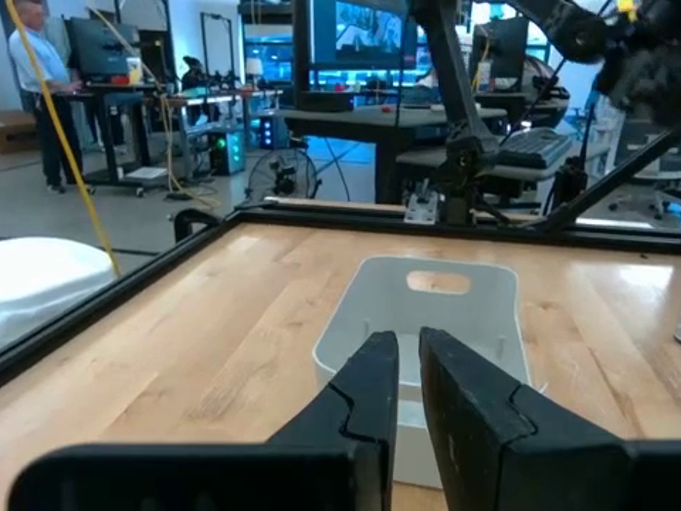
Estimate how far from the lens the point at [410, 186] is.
I'd say 1.128 m.
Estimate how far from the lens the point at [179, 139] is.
I'd say 4.345 m.
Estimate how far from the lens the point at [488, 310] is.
I'd say 0.401 m.
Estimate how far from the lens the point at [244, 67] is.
I'd say 4.423 m.
